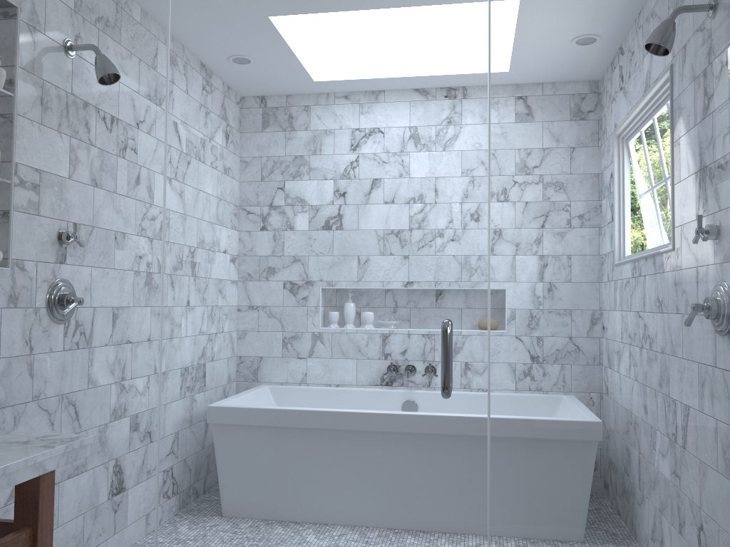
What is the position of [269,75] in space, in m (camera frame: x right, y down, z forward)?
(-0.96, -2.01, 6.41)

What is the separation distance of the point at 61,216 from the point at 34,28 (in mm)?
1711

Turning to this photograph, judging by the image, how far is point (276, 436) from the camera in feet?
15.1

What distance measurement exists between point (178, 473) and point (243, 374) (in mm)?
1133

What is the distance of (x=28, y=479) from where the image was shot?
132 cm

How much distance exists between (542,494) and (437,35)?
4.54 m

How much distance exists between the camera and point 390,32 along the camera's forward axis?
656 cm

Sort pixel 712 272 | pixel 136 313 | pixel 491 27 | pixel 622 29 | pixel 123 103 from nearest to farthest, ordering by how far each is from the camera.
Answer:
1. pixel 712 272
2. pixel 136 313
3. pixel 123 103
4. pixel 622 29
5. pixel 491 27

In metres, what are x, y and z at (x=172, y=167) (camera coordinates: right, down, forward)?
(-1.71, -0.95, 5.62)

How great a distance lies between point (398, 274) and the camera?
5816 mm

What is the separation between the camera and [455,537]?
422cm

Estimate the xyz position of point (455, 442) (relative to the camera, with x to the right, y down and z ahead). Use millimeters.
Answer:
(646, 1204, 4496)

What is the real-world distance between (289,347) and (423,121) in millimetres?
2660

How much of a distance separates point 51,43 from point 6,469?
16.4 ft

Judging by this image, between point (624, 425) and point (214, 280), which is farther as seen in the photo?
point (214, 280)

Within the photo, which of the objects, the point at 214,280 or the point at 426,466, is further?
the point at 214,280

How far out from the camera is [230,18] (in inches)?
233

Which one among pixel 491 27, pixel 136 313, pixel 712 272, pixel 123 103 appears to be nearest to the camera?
pixel 712 272

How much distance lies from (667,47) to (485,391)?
122 inches

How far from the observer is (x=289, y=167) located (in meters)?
6.36

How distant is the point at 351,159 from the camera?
632cm

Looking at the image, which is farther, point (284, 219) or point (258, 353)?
point (284, 219)

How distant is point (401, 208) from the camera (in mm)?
6083
